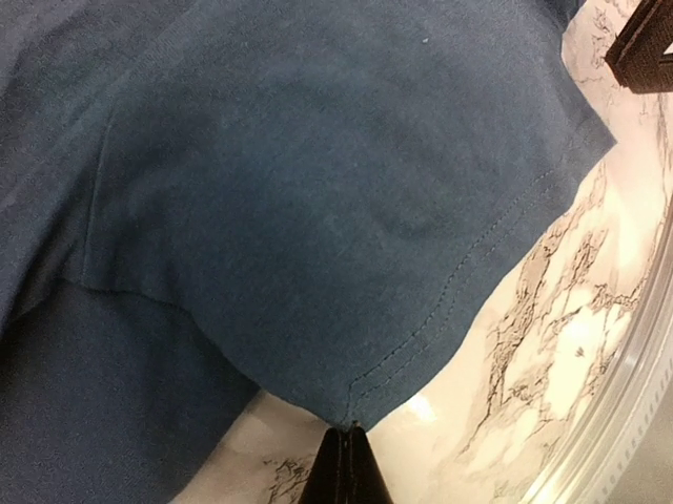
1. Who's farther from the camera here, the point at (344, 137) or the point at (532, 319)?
The point at (532, 319).
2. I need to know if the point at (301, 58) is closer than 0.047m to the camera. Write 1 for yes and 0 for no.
0
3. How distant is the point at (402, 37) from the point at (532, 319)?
~0.114m.
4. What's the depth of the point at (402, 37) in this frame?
~0.097m.
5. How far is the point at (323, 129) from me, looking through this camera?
~0.090m.
